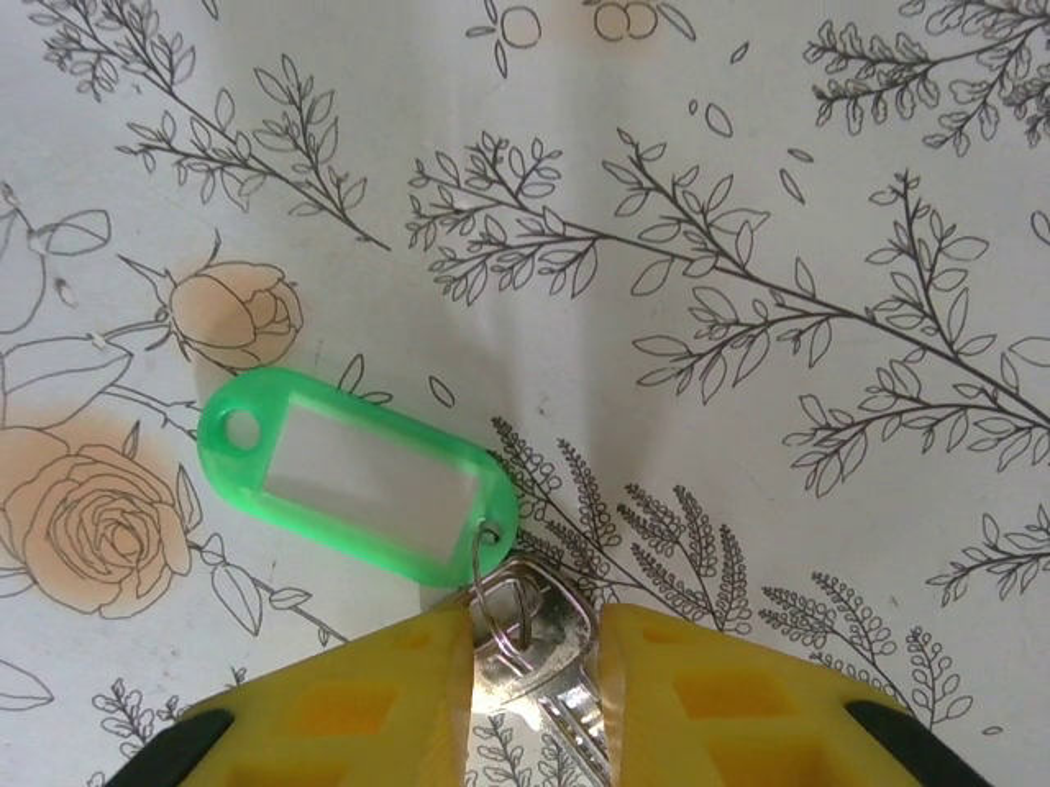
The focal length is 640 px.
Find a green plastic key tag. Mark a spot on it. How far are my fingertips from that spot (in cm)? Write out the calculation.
Where the fingertips would meet: pixel (537, 636), depth ≈ 9.3 cm
Green plastic key tag: pixel (345, 471), depth ≈ 9.5 cm
Ahead = object depth − fingertip depth = 9.5 − 9.3 = 0.2 cm
Right of the fingertips ≈ -2.8 cm
Down from the fingertips ≈ -2.4 cm
Distance = √(ahead² + right² + down²) = √(0.2² + (-2.8)² + (-2.4)²) = 3.7 cm
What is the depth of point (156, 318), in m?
0.093
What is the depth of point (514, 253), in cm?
9.2
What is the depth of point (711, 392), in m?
0.094
